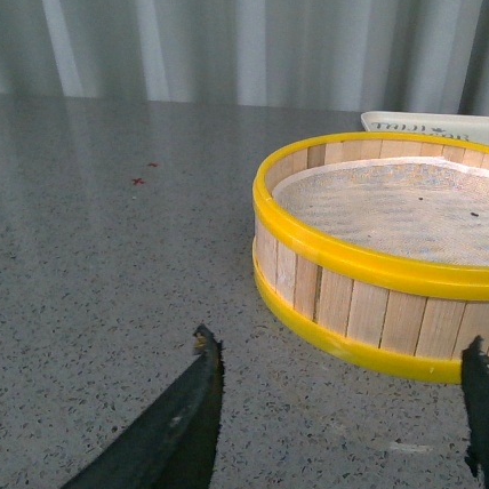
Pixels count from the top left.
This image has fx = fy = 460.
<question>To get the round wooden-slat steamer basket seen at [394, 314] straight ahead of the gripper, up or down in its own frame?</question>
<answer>down</answer>
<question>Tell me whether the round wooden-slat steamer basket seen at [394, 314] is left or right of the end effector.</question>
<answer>right</answer>
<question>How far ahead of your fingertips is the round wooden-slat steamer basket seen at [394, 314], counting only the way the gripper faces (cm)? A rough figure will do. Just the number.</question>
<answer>10</answer>
